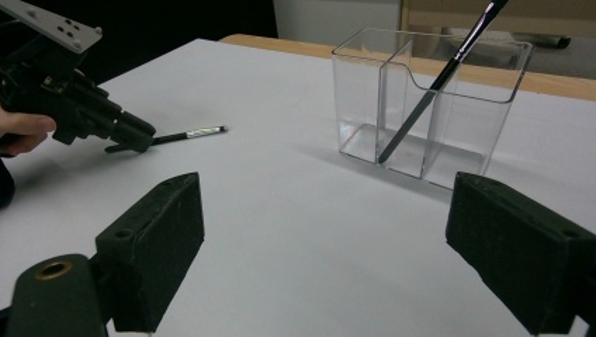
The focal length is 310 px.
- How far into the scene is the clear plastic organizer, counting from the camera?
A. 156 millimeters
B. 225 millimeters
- B.
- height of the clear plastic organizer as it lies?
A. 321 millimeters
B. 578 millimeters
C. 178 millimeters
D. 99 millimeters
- D.
